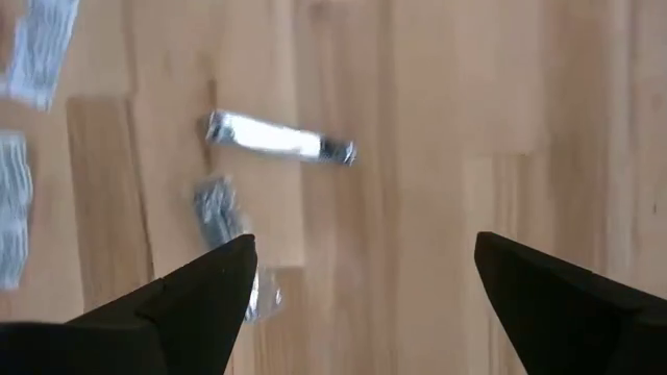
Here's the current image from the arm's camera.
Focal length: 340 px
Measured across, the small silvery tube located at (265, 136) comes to 1.6 cm.
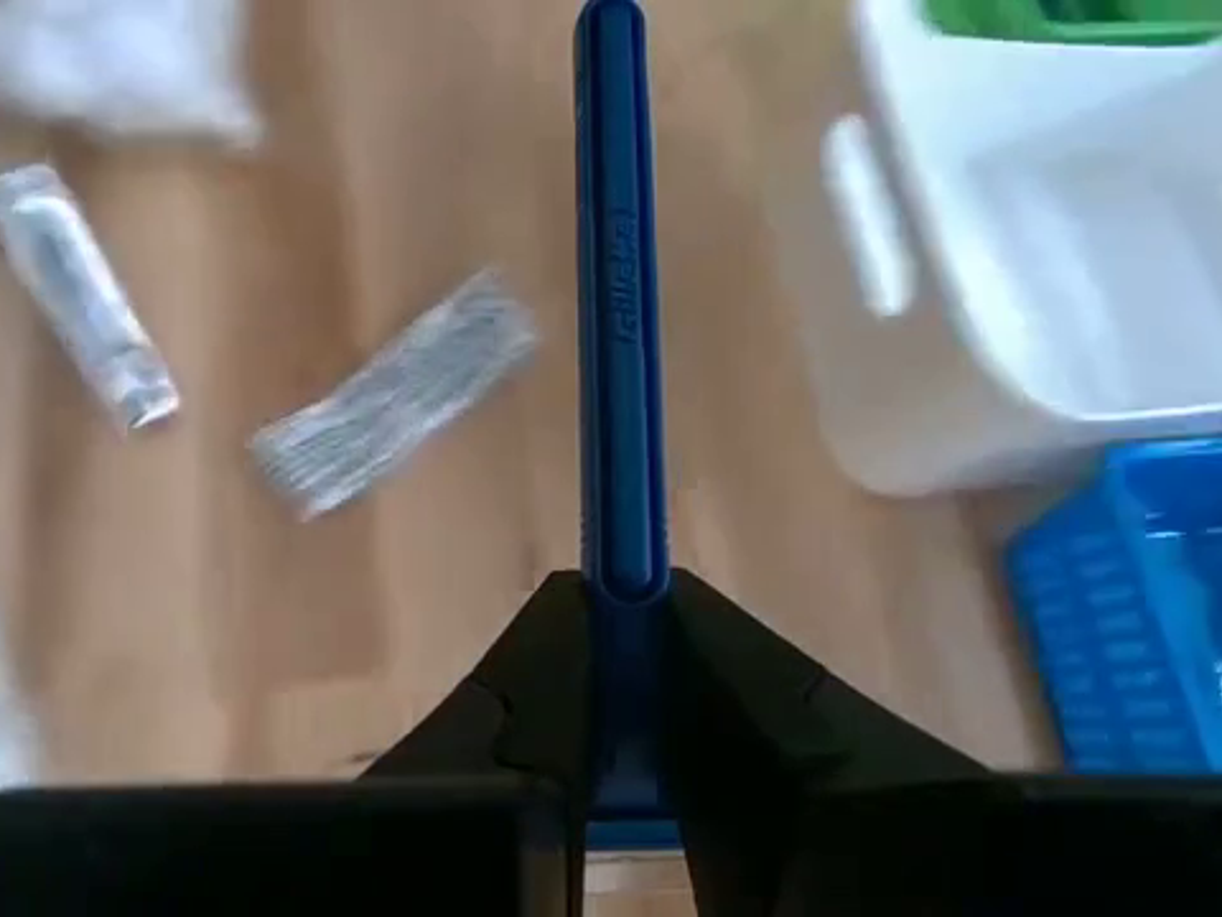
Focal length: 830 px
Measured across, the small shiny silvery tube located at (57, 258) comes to 1.9 cm.
